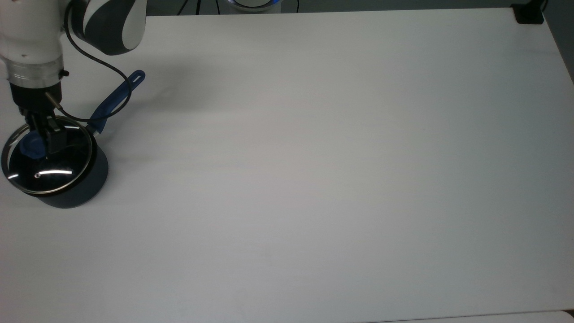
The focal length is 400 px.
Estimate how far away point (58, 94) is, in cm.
68.2
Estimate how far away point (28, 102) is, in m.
0.655
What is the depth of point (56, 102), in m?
0.687
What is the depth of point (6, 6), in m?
0.535
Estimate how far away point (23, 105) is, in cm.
66.0
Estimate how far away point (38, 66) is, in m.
0.608
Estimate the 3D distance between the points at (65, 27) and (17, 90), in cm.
12.8
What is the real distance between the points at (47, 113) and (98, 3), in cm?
21.6
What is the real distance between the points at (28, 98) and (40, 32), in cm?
12.9
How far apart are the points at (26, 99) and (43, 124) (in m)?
0.058
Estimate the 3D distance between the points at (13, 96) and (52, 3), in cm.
18.8
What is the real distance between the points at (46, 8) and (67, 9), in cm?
5.0
